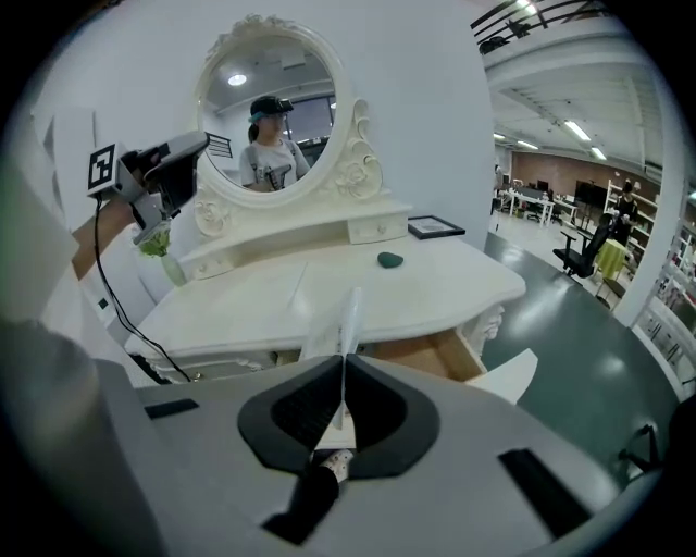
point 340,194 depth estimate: 0.48 m
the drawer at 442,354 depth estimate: 0.27 m
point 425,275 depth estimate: 0.28 m
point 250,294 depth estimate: 0.32 m
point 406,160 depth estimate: 0.46 m
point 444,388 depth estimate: 0.06 m
